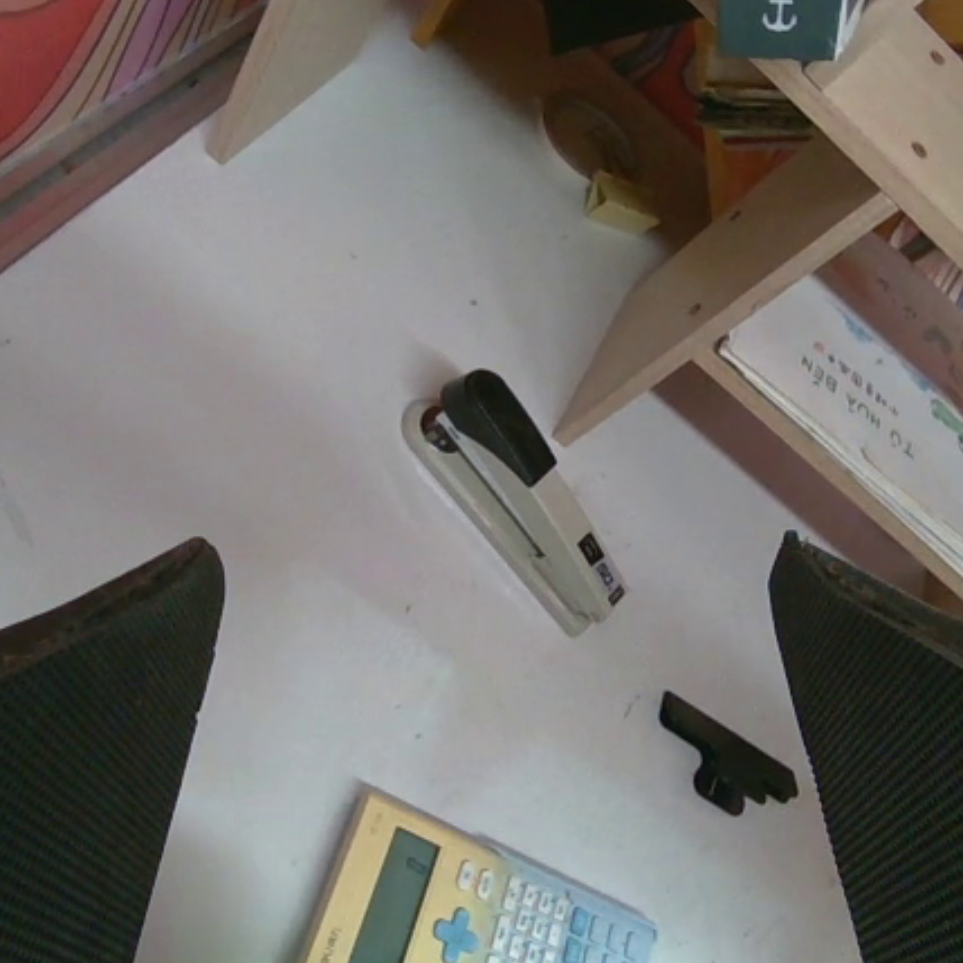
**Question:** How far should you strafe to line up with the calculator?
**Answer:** 0.029 m left, approximately.

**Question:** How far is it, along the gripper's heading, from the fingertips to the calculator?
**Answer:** 0.006 m ahead.

